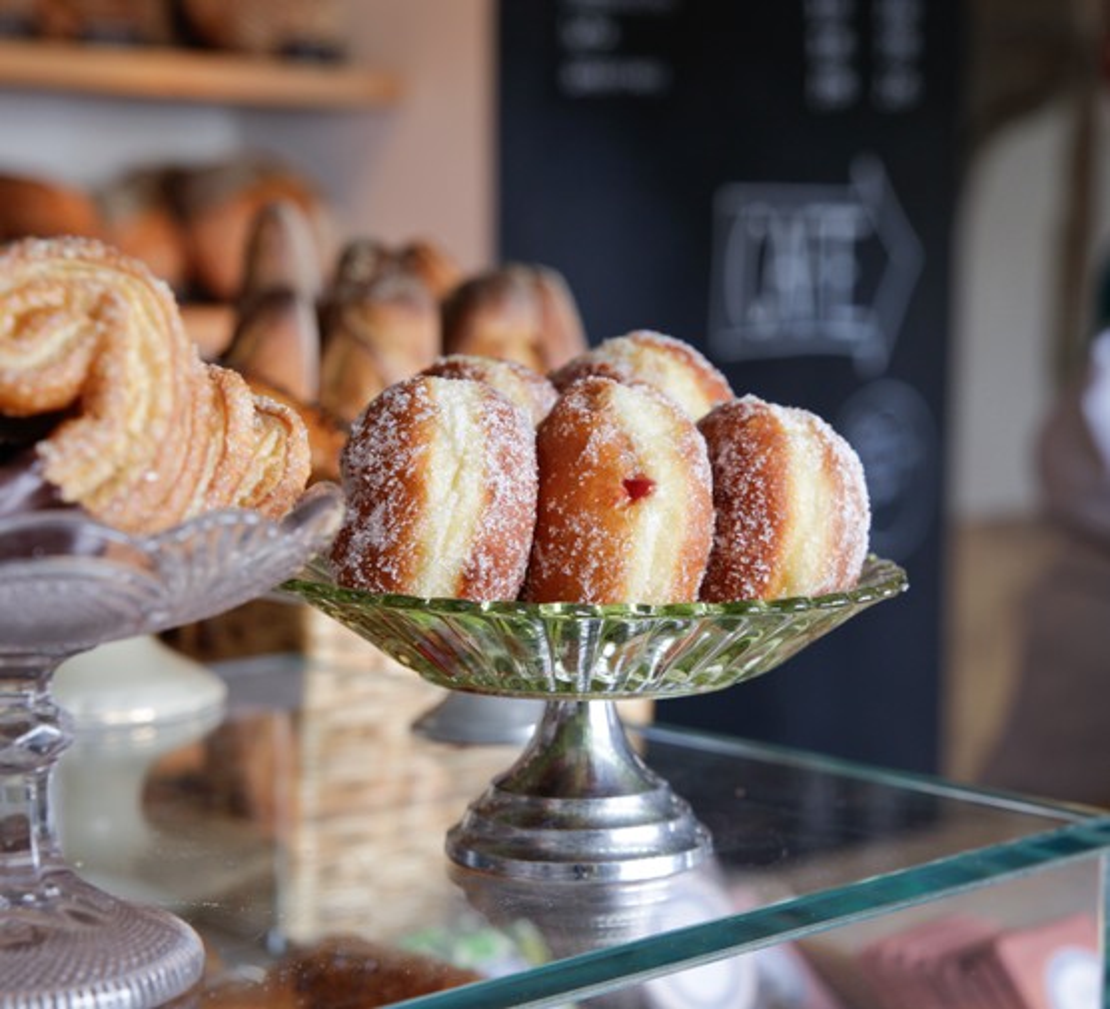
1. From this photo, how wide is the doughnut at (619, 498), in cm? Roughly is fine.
I'd put it at 8 centimeters.
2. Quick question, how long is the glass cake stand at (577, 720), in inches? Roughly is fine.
I'd say 9 inches.
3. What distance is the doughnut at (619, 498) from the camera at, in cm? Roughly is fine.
113 centimeters or so.
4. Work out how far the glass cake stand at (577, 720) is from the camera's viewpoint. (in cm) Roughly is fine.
The glass cake stand at (577, 720) sits about 121 centimeters away.
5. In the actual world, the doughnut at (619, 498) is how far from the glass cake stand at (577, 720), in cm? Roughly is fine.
The distance is about 12 centimeters.
